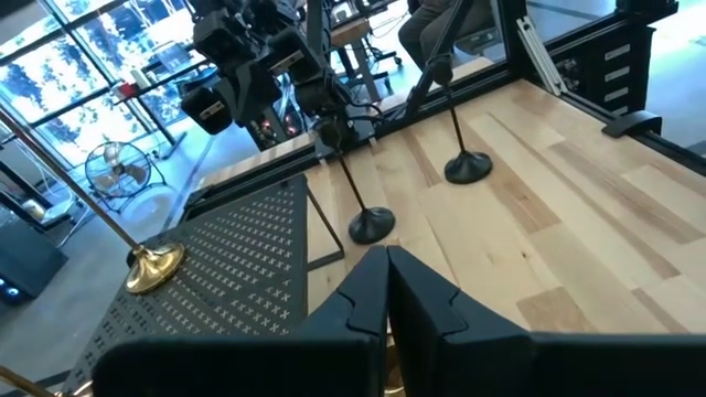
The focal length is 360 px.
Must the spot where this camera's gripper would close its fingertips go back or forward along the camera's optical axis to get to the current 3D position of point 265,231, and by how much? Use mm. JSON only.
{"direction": "forward", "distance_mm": 253}

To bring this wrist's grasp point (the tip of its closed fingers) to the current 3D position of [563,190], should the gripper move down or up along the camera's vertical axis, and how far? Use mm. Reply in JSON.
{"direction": "up", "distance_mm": 34}

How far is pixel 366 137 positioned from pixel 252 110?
331 millimetres

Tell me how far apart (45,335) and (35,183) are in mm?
2388

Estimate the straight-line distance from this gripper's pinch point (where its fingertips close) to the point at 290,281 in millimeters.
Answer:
192

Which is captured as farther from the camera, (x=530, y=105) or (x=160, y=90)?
(x=160, y=90)

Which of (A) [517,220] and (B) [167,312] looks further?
(A) [517,220]

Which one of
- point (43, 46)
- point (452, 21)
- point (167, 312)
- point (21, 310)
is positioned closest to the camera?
point (167, 312)

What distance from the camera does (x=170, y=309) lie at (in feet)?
1.051

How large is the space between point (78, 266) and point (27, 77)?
2.377m

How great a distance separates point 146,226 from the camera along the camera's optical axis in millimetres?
2964

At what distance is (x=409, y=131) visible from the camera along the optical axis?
724 mm

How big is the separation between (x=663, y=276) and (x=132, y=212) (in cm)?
385.2

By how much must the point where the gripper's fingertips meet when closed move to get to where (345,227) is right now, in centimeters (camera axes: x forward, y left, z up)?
(44.6, 2.5, -2.0)

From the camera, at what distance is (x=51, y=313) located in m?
2.518

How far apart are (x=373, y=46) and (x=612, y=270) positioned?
12.124 ft

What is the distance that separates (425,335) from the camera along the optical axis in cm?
6.6

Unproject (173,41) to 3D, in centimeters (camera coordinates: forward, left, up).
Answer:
(381.6, 195.7, 174.0)

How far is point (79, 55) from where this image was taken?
3.784 meters

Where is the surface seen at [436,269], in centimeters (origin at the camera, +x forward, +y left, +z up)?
(42.0, -9.5, -7.9)

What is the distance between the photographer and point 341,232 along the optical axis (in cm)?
55.2

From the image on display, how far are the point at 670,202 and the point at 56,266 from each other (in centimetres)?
404.1

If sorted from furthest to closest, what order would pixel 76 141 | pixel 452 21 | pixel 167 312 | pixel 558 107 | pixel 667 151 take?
pixel 76 141, pixel 452 21, pixel 558 107, pixel 667 151, pixel 167 312

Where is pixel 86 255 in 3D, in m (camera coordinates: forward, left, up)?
(3.117, 2.371, -0.465)

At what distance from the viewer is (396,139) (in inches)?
28.33

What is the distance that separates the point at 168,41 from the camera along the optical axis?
3.807 metres

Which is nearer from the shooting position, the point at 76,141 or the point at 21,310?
the point at 21,310
